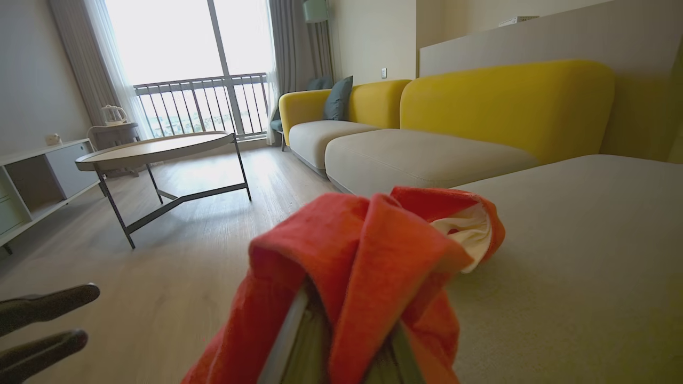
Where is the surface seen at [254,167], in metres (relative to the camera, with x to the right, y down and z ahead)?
(-0.805, -0.218, 2.478)

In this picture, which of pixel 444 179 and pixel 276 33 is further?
pixel 276 33

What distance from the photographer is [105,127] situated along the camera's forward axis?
213.2cm

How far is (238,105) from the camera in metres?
3.342

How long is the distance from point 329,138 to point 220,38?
229.4 centimetres

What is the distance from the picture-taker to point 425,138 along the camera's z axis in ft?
3.975

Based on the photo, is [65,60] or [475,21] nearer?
[475,21]

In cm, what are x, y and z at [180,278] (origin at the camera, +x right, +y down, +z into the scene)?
(-63.7, 35.3, 103.8)

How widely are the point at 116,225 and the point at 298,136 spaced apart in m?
1.435

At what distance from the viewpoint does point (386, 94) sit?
1867 millimetres

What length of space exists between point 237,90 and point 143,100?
102.7 centimetres

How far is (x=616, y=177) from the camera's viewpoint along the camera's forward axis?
562 mm

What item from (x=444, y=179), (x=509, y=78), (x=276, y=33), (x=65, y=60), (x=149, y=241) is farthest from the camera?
(x=276, y=33)

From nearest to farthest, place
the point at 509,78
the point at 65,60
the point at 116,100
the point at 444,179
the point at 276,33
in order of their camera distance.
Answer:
1. the point at 444,179
2. the point at 509,78
3. the point at 65,60
4. the point at 116,100
5. the point at 276,33

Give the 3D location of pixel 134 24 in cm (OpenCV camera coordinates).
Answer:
(-215.6, -174.4, 265.6)

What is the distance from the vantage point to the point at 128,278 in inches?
42.14

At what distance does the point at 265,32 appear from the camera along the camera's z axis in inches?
122.55

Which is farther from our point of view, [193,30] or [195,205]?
[193,30]

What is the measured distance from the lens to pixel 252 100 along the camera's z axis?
3.392m

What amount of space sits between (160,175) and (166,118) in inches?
34.79

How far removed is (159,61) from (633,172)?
3.776 m

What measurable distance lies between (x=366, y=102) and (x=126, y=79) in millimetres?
2526

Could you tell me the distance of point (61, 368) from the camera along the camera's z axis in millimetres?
690
